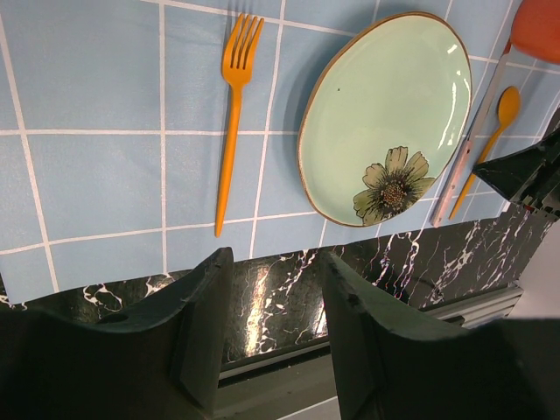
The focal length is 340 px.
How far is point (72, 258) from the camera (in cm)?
26.0
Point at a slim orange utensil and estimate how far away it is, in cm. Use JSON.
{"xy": [240, 52], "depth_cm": 23.9}
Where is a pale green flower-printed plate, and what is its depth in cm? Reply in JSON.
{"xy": [388, 109], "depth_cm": 31.7}
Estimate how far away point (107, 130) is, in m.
0.23
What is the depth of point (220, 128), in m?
0.26
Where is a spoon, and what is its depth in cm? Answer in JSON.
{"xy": [510, 101], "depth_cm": 39.9}
